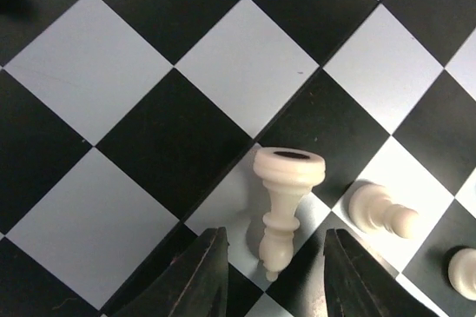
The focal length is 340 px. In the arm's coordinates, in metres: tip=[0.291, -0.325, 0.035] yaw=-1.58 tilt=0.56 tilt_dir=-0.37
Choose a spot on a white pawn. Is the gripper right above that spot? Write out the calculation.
White pawn: at (475, 278)
Going straight down, the gripper lands at: (277, 249)
Gap right in the image: about 0.063 m
Gap up in the image: about -0.012 m
Image right, in the arm's axes = (cos(yaw), sin(yaw)) = (cos(-1.58), sin(-1.58)) = (-0.009, -1.000)
Image up, in the arm's axes = (-sin(yaw), cos(yaw)) = (1.000, -0.009)
Move = gap right * image right + gap up * image up = 0.063 * (-0.009, -1.000) + (-0.012) * (1.000, -0.009) = (-0.013, -0.063) m
New position = tip + move = (0.291, -0.325) + (-0.013, -0.063) = (0.278, -0.388) m
Length of the move = sqrt((-0.013)^2 + (-0.063)^2) = 0.064 m
Lined up (within 0.02 m)? 0.064 >= 0.02, so no
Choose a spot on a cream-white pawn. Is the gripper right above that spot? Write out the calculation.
Cream-white pawn: at (373, 210)
Going straight down, the gripper lands at: (277, 249)
Gap right in the image: about 0.028 m
Gap up in the image: about 0.010 m
Image right, in the arm's axes = (cos(yaw), sin(yaw)) = (cos(-1.58), sin(-1.58)) = (-0.009, -1.000)
Image up, in the arm's axes = (-sin(yaw), cos(yaw)) = (1.000, -0.009)
Move = gap right * image right + gap up * image up = 0.028 * (-0.009, -1.000) + 0.010 * (1.000, -0.009) = (0.010, -0.028) m
New position = tip + move = (0.291, -0.325) + (0.010, -0.028) = (0.301, -0.353) m
Length of the move = sqrt(0.010^2 + (-0.028)^2) = 0.030 m
Lined up (within 0.02 m)? 0.030 >= 0.02, so no
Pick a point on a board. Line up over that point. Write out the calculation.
Board: at (178, 45)
Going straight down, the gripper lands at: (277, 249)
Gap right in the image: about -0.029 m
Gap up in the image: about 0.058 m
Image right, in the arm's axes = (cos(yaw), sin(yaw)) = (cos(-1.58), sin(-1.58)) = (-0.009, -1.000)
Image up, in the arm's axes = (-sin(yaw), cos(yaw)) = (1.000, -0.009)
Move = gap right * image right + gap up * image up = -0.029 * (-0.009, -1.000) + 0.058 * (1.000, -0.009) = (0.058, 0.028) m
New position = tip + move = (0.291, -0.325) + (0.058, 0.028) = (0.349, -0.297) m
Length of the move = sqrt(0.058^2 + 0.028^2) = 0.064 m
Lined up before the move (within 0.02 m)? 0.064 >= 0.02, so no
